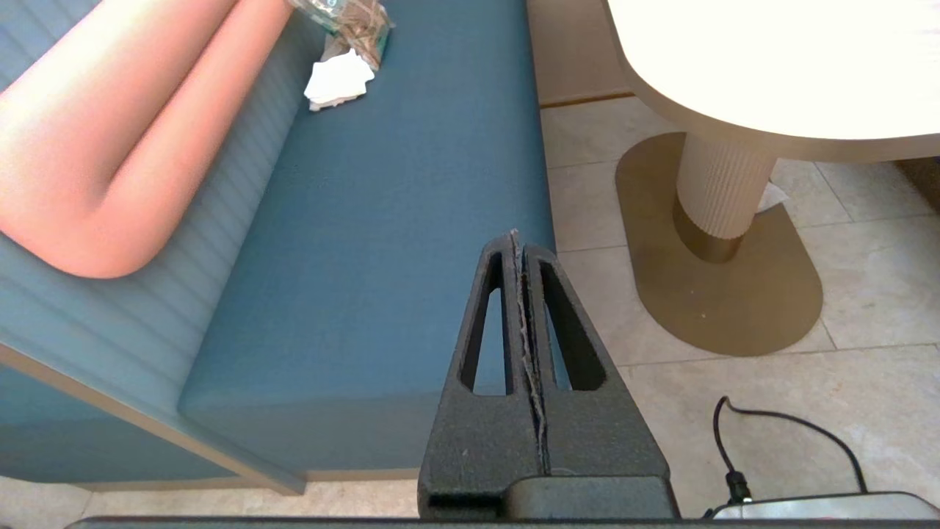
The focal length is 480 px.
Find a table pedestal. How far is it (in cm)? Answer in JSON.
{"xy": [729, 287], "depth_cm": 107.7}
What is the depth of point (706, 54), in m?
0.426
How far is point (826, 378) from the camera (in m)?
0.930
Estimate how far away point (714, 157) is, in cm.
93.9
